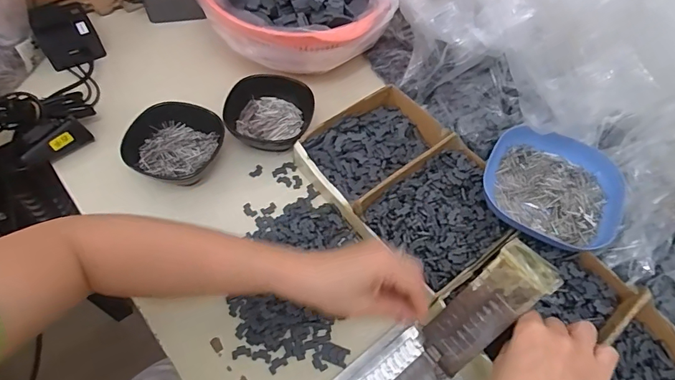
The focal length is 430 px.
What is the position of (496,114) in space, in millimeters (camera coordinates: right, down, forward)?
(197, -94, 529)

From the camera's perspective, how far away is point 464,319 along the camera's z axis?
0.397 m

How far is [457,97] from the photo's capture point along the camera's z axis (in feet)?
1.823

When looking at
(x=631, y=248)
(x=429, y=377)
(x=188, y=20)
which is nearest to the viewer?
(x=429, y=377)

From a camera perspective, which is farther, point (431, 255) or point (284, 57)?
point (284, 57)

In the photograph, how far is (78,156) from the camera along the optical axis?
0.525m

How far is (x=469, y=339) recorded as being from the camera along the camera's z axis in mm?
393

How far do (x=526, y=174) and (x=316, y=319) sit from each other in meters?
0.286

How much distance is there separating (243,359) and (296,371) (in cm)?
5.4

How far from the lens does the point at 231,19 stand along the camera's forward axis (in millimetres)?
520

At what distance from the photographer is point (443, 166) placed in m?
0.503

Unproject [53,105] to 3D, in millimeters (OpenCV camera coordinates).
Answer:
(-338, -100, 507)

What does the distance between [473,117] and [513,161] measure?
74 mm

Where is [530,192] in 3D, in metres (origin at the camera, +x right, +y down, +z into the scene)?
(0.217, 0.003, 0.479)

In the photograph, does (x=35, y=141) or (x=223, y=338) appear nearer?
(x=223, y=338)

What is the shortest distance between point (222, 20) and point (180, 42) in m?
0.162

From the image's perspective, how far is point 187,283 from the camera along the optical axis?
1.141 ft

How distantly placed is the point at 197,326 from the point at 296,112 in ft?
0.943

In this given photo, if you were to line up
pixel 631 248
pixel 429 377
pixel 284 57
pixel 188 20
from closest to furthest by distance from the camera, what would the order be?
pixel 429 377
pixel 631 248
pixel 284 57
pixel 188 20

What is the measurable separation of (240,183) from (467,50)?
315 mm

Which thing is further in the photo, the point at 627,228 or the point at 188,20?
the point at 188,20

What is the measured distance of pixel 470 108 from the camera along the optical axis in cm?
53.6

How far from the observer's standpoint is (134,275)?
0.342 metres
